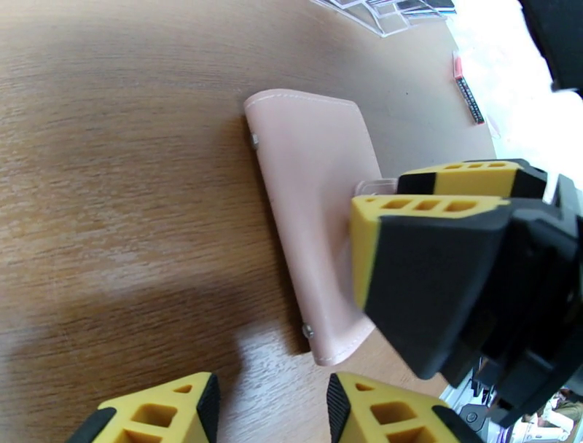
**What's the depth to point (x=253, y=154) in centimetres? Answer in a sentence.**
The picture puts point (x=253, y=154) at a depth of 11.5cm.

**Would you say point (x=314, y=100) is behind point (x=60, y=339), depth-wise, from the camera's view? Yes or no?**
Yes.

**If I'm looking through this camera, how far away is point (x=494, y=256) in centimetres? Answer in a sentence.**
Along the camera's viewing axis, point (x=494, y=256) is 6.0cm out.

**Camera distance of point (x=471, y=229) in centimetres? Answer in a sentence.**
Along the camera's viewing axis, point (x=471, y=229) is 6.1cm out.

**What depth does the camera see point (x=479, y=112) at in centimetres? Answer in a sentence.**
Point (x=479, y=112) lies at roughly 37.7cm from the camera.

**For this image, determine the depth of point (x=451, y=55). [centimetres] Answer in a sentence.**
The picture puts point (x=451, y=55) at a depth of 38.6cm.

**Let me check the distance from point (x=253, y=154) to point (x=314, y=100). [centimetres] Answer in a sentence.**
The straight-line distance between point (x=253, y=154) and point (x=314, y=100) is 3.4cm.

